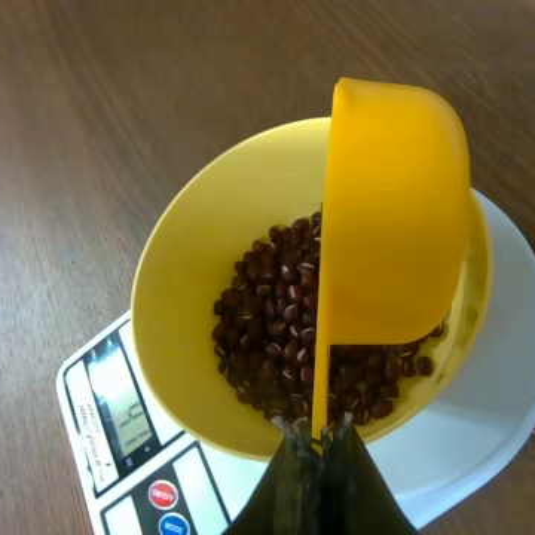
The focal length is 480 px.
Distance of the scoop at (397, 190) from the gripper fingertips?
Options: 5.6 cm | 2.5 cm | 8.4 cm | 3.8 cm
5.6 cm

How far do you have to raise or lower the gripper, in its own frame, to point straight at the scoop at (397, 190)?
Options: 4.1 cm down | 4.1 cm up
4.1 cm up

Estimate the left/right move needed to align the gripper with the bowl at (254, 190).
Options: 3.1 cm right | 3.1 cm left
3.1 cm left

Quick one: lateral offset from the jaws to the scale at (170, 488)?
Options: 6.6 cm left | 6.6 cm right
6.6 cm left

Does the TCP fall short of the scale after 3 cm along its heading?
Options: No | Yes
Yes

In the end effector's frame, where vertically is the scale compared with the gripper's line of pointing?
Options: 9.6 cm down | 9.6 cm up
9.6 cm down

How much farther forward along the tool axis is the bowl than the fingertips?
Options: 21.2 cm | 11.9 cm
11.9 cm

